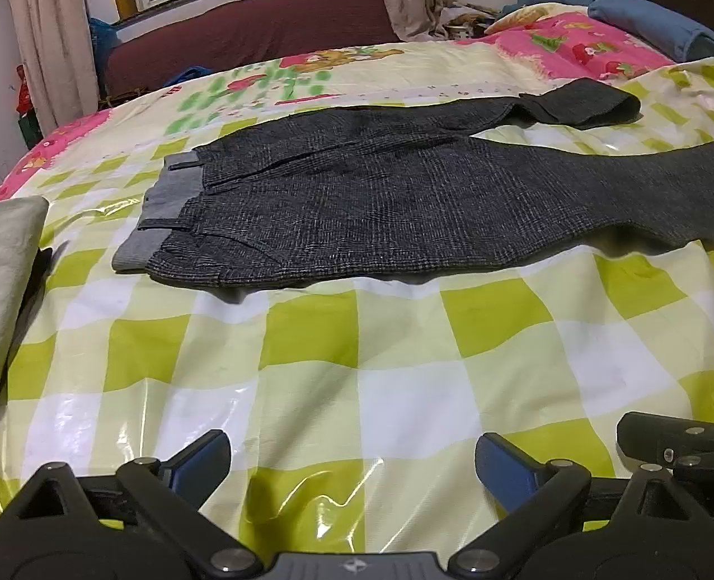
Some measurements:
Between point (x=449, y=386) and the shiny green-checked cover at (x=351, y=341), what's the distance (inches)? The distance is about 2.3 inches.
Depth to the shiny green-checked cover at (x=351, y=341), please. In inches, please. It's 8.7 inches away.
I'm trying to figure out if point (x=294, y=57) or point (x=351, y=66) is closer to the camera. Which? It's point (x=351, y=66).
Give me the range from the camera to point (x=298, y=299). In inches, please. The depth is 9.8 inches.
